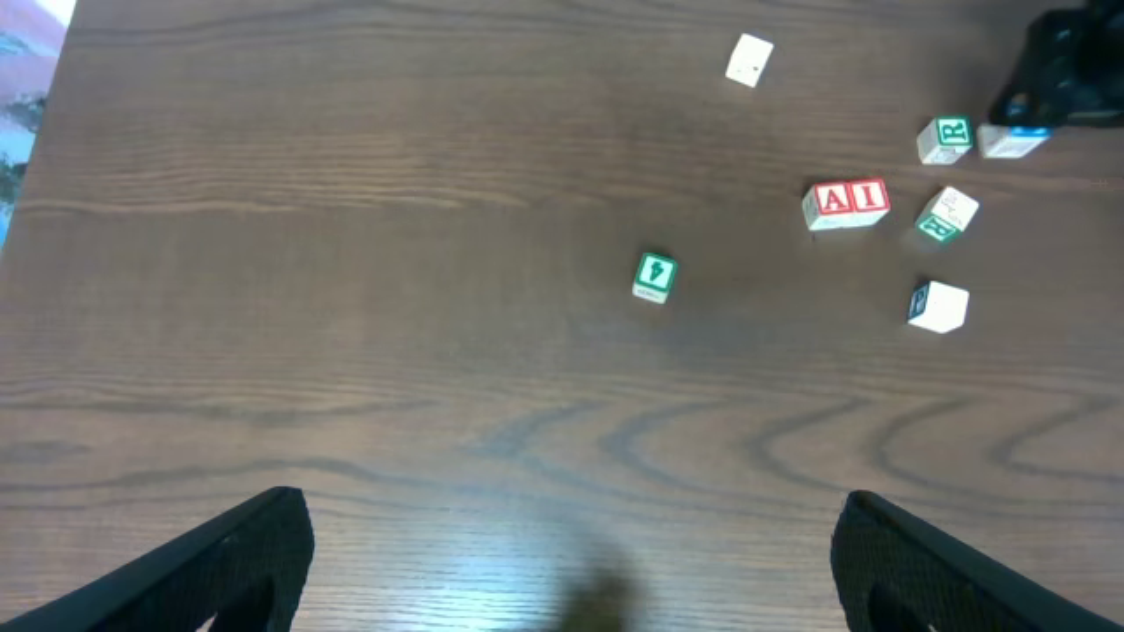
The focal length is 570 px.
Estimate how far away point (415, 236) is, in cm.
52.7
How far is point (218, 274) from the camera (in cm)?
52.8
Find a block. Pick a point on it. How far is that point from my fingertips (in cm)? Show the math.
Where the fingertips would meet: pixel (559, 518), depth: about 9.5 cm
Block: pixel (938, 306), depth: about 45.2 cm
Forward = object depth - fingertip depth = 45.2 - 9.5 = 35.7 cm
Right of the fingertips: about 29.9 cm
Down from the fingertips: about -4.2 cm
Distance = sqrt(forward^2 + right^2 + down^2) = sqrt(35.7^2 + 29.9^2 + (-4.2)^2) = 46.8 cm
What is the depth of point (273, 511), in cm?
8.5
